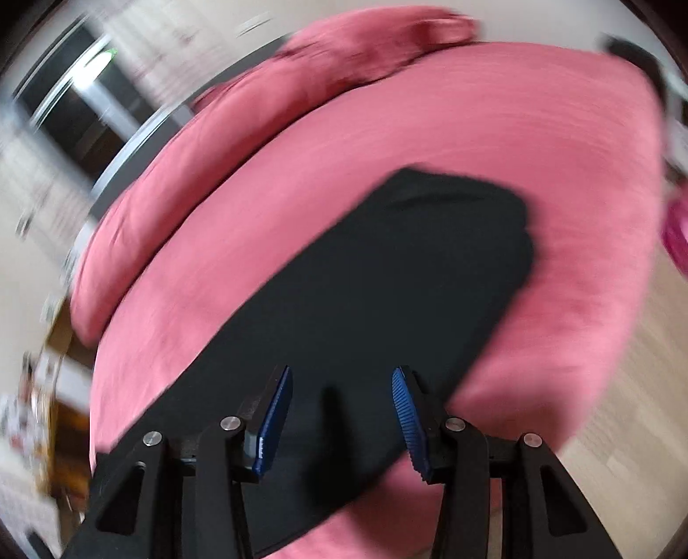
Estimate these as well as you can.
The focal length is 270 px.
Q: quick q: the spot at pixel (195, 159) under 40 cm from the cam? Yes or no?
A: No.
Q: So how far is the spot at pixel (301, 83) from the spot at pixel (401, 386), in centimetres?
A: ~72.6 cm.
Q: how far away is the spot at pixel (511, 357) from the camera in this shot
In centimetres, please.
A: ~12.7 cm.
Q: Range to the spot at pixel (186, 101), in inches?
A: ~50.1 in.
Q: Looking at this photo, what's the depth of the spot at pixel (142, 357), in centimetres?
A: ~35.4 cm.
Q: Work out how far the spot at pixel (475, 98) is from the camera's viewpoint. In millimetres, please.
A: ~323 mm.
